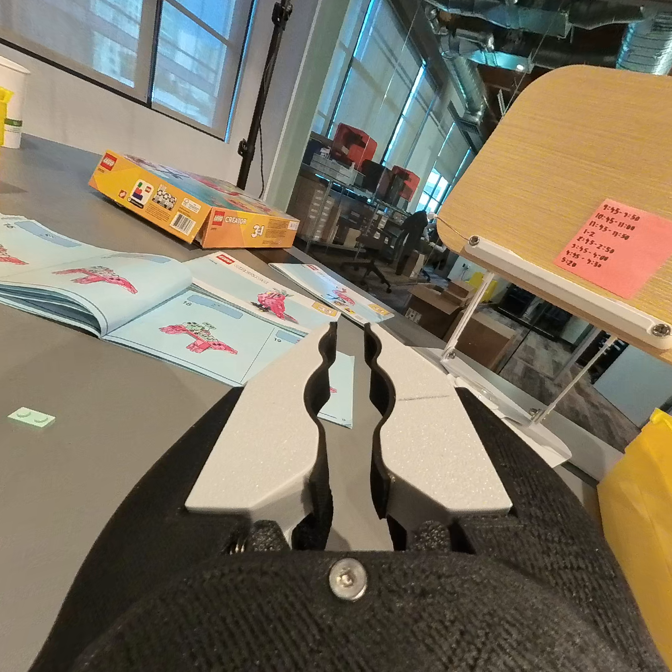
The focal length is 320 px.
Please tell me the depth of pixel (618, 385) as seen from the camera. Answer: 3572 millimeters
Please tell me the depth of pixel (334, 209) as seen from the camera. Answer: 4077 millimeters
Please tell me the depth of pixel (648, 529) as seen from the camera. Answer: 210 millimeters
